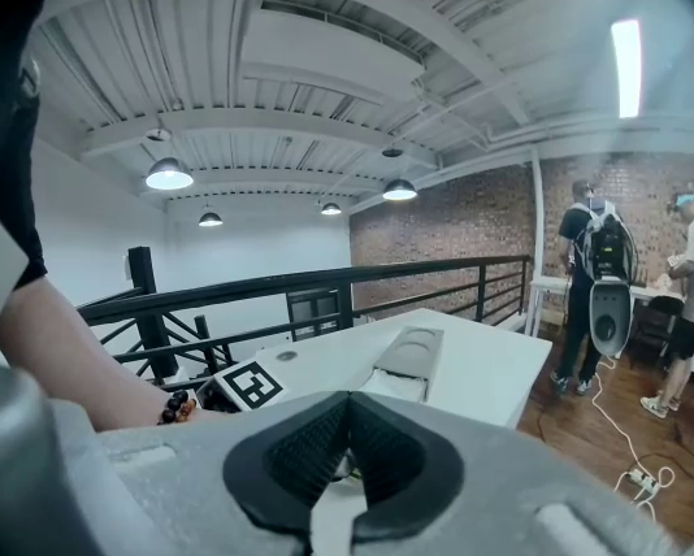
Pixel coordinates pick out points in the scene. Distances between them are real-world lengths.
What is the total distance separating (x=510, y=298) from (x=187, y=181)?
433.8 centimetres

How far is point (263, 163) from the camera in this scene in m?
3.392

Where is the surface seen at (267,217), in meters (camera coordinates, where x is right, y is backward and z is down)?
(-2.186, -5.147, -1.674)

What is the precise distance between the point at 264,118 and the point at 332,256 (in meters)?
4.379

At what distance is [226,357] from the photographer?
12.320ft

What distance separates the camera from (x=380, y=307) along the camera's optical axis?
3.465 feet

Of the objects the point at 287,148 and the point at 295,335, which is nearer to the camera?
the point at 287,148

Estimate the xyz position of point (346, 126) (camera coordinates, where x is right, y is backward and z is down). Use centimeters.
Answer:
(-2.3, -240.4, -210.8)

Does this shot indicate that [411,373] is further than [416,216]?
No

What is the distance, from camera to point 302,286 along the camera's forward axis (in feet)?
2.732

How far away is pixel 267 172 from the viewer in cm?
362.4

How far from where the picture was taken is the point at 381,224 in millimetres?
5259

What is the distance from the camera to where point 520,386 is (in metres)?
0.305

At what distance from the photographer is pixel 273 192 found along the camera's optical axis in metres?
5.114

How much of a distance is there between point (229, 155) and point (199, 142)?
0.623 m

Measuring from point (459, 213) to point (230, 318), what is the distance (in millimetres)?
5731

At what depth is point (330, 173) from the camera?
4202 mm

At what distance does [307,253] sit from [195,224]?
315.7 cm

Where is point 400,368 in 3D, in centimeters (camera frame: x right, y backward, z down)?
(10.4, -34.9, 17.4)

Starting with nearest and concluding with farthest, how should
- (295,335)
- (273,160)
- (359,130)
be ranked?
(359,130) → (273,160) → (295,335)

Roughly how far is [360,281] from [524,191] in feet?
9.869

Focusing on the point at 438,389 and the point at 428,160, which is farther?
the point at 428,160

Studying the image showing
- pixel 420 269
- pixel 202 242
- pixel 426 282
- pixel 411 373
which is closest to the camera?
pixel 411 373
